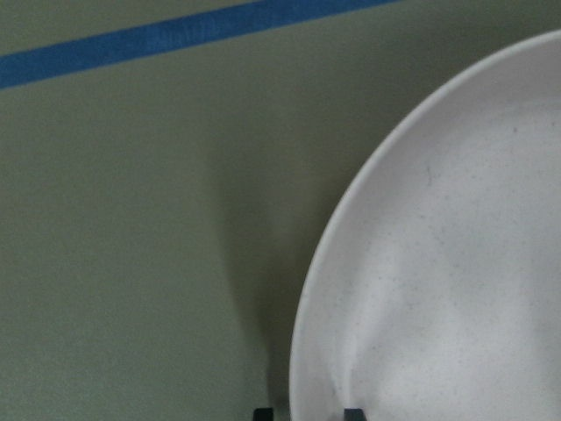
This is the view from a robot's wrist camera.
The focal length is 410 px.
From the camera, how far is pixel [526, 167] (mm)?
158 millimetres or so.
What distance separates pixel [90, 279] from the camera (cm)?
I'd say 14.3 centimetres.
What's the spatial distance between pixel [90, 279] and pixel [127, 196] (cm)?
Roughly 3.2 centimetres.
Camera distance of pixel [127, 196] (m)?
Estimated at 0.142 metres.
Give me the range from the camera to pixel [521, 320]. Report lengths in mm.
It's 167 millimetres away.
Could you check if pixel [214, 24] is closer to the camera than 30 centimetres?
yes
